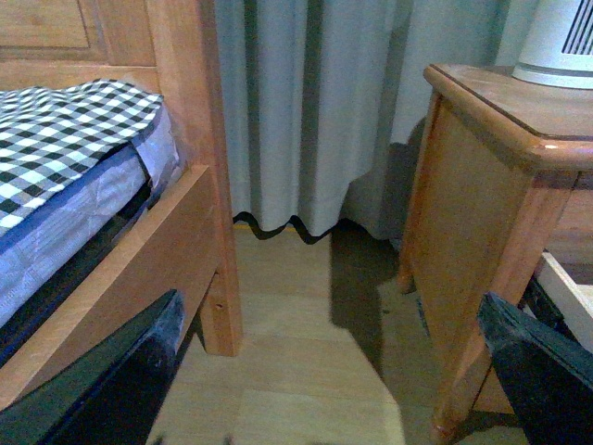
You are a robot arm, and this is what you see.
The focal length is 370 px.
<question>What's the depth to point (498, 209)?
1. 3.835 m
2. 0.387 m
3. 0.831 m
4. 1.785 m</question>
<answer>2.</answer>
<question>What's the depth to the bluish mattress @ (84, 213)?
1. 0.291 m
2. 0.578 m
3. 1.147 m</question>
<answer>1.</answer>
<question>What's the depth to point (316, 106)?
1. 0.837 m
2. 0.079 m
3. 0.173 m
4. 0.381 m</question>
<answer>1.</answer>
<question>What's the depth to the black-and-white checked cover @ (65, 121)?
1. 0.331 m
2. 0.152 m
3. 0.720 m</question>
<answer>1.</answer>
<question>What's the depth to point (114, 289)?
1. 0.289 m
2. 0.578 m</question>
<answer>1.</answer>
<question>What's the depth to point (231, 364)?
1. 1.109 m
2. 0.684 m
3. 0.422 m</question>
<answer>2.</answer>
